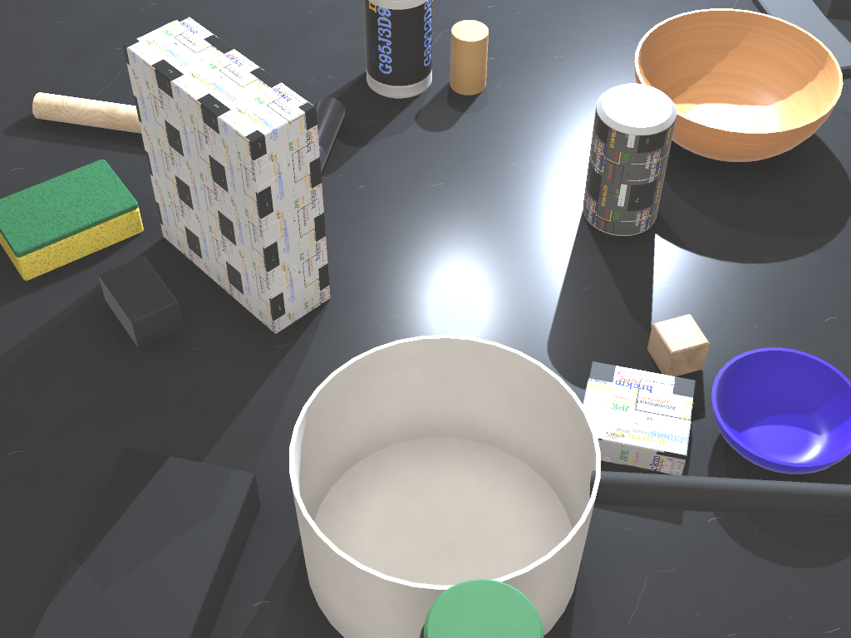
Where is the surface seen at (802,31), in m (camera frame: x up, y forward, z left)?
(0.272, 1.184, -0.357)

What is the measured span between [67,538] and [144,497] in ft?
0.244

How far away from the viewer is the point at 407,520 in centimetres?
89.8

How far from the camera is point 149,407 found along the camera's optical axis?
97.0cm

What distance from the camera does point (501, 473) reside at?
0.925 m

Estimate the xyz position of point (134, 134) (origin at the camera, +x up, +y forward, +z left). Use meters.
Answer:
(0.175, 1.190, 0.277)

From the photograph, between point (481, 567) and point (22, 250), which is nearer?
point (481, 567)

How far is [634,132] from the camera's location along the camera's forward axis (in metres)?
1.010

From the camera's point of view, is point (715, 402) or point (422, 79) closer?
point (715, 402)

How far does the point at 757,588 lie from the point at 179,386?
1.507 feet

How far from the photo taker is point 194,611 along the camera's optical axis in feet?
2.641

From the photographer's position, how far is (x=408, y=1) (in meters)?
1.148

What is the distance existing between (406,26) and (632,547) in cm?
54.4

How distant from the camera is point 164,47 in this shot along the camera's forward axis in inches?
37.17

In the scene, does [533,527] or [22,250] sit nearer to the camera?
[533,527]

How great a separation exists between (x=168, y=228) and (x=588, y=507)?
0.484 metres

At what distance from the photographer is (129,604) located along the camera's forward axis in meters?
0.808

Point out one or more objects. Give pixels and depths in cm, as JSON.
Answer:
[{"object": "pot", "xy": [471, 483], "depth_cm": 92.0}, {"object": "bowl", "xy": [784, 409], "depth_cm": 96.7}]
